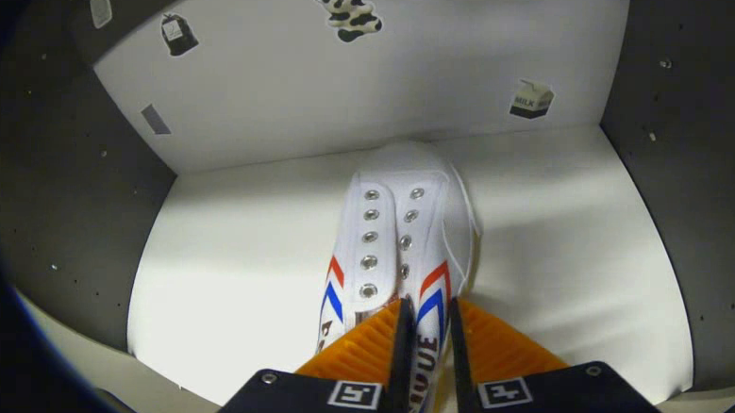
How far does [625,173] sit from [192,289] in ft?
1.441

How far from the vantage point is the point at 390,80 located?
8.86 inches

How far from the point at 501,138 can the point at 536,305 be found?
7.08 inches

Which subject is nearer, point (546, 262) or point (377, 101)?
point (546, 262)

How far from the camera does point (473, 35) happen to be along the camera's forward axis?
0.579ft

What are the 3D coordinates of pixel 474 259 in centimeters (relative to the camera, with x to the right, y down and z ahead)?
(7.6, 4.6, 20.7)

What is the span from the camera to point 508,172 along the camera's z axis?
0.239 metres

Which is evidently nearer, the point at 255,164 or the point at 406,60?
the point at 406,60

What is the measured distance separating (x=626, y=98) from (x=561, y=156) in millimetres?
88

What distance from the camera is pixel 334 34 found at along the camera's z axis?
189 millimetres

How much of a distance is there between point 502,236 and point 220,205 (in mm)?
295

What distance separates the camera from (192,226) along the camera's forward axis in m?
0.317

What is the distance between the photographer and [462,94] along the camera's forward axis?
0.756 feet

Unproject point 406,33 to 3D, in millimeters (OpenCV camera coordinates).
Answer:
(23, -141, 183)

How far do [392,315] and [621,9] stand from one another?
0.288 metres

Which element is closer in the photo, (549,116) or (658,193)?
(658,193)

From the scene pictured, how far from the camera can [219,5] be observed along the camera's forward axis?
161mm

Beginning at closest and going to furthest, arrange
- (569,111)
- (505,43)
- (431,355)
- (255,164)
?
(431,355)
(505,43)
(569,111)
(255,164)

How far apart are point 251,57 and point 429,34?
0.147 meters

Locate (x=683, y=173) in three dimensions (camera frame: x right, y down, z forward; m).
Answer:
(0.210, -0.015, 0.117)

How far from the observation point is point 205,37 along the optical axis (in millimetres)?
188

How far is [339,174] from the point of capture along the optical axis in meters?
0.295

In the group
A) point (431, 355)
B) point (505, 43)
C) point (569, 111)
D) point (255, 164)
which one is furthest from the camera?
point (255, 164)
